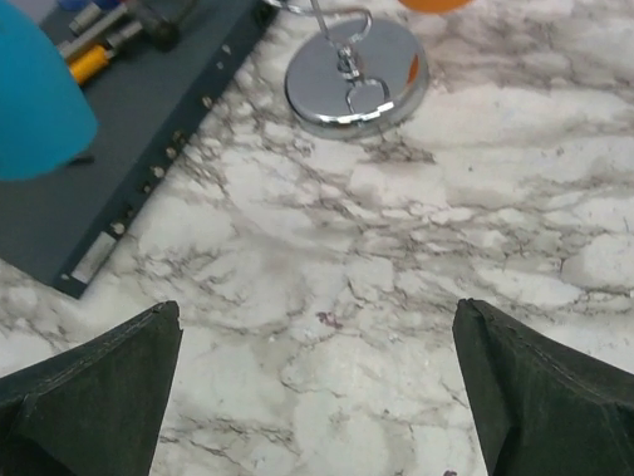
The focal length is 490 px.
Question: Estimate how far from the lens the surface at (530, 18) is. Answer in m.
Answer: Somewhere near 0.486 metres.

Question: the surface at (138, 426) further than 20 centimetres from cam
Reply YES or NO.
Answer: NO

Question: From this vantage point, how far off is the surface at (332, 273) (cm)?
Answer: It's about 42.2 centimetres away.

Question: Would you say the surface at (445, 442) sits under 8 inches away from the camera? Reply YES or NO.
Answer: NO

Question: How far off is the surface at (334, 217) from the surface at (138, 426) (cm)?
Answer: ~33.7 centimetres

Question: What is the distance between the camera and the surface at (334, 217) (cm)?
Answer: 44.5 centimetres from the camera.

